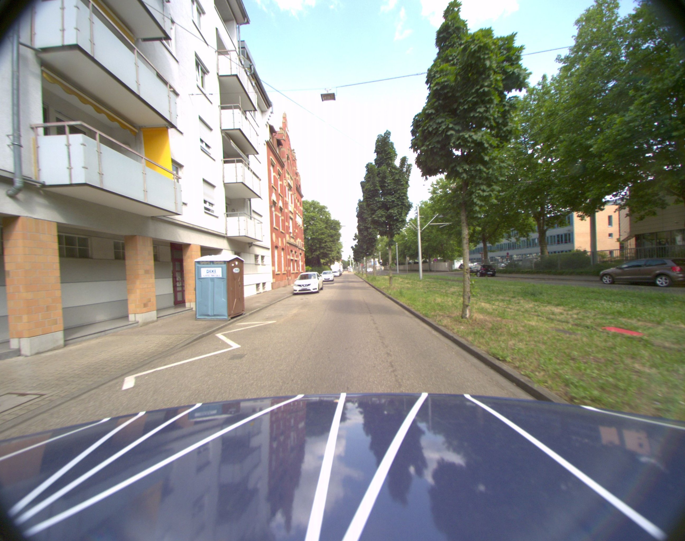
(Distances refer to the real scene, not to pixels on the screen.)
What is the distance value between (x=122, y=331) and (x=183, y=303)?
16.0 ft

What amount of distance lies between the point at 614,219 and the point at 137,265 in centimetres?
6664

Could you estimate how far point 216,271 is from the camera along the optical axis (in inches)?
311

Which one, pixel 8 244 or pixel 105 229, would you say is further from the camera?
pixel 105 229

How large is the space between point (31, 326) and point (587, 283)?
2587cm

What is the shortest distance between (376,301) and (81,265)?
35.1 feet

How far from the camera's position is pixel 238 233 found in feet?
41.5

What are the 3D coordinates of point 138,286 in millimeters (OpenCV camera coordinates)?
(-6304, 413, 7381)

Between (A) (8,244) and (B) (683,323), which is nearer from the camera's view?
(A) (8,244)

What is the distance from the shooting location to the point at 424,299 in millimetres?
11077

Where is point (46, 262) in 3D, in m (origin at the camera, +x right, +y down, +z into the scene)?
(-6.39, -0.23, 5.17)

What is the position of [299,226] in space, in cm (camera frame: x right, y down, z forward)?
(-621, -651, 3382)

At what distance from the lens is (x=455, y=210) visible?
5.73 metres

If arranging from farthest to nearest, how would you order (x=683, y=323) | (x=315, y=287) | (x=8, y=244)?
(x=315, y=287), (x=683, y=323), (x=8, y=244)

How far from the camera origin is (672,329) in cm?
508

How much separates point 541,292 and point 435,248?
4663cm

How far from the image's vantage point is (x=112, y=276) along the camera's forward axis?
7.93 m

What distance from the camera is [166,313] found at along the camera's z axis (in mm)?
9820

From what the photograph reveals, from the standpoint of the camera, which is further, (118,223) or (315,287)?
(315,287)

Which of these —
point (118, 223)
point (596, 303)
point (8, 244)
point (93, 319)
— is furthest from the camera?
point (596, 303)

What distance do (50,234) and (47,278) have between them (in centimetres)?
95

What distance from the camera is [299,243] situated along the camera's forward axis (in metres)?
32.0

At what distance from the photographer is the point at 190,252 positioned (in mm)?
9925
